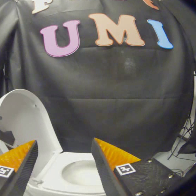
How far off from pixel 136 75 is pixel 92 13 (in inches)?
24.02

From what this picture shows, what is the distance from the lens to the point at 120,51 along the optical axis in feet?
2.330

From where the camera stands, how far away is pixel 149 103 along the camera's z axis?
2.415ft

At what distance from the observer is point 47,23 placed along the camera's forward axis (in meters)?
0.680

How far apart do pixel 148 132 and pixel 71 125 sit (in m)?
0.574

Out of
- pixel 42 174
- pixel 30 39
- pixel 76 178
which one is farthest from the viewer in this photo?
pixel 30 39

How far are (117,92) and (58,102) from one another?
409 mm

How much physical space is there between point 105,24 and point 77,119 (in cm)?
80.7

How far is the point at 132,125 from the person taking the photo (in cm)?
75.8

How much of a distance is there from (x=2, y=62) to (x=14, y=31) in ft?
1.204

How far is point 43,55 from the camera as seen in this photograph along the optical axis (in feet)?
2.394

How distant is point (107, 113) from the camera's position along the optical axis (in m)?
0.757

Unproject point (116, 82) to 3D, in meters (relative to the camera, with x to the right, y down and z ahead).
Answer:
(0.121, -0.109, 0.737)

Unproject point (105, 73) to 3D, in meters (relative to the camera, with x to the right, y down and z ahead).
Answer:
(0.051, -0.180, 0.733)

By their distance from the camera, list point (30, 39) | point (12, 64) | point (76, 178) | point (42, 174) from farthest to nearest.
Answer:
1. point (30, 39)
2. point (12, 64)
3. point (76, 178)
4. point (42, 174)

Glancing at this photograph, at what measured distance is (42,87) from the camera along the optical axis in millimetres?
751

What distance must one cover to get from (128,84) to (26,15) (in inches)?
44.55

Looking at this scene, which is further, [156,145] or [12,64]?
[156,145]

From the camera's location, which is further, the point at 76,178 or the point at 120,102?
the point at 120,102

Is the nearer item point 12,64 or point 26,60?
point 12,64

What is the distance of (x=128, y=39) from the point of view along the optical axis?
685mm

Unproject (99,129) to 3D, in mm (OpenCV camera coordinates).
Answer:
(16, 250, 771)

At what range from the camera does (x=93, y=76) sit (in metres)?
0.738
